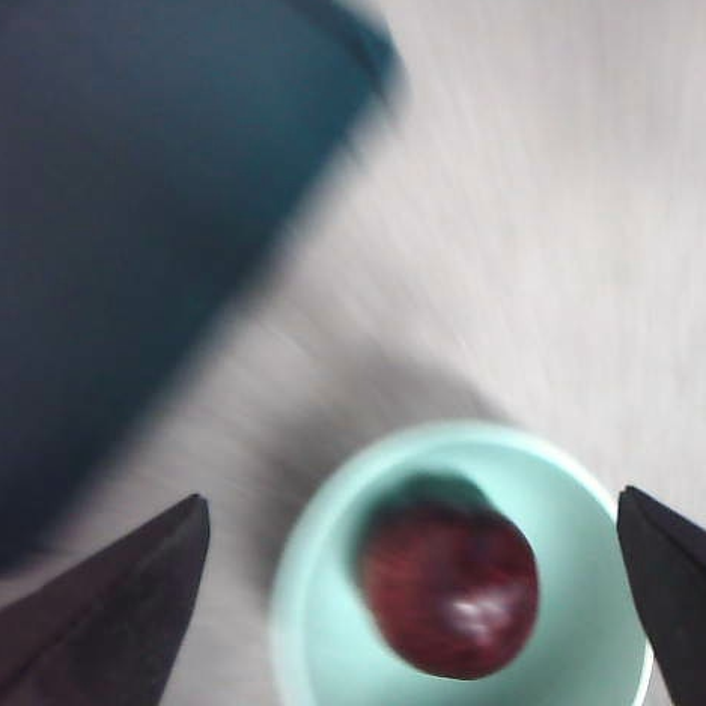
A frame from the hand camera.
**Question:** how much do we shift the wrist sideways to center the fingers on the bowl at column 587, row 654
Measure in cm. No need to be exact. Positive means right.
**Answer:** 6

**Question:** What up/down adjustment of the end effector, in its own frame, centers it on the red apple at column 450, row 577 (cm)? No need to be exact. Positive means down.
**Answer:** 7

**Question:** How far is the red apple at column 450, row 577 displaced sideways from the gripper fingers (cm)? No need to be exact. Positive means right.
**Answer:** 1

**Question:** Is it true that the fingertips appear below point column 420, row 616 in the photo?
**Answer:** no

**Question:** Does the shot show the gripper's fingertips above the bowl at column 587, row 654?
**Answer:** yes

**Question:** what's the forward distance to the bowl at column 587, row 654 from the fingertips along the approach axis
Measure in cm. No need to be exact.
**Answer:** 9

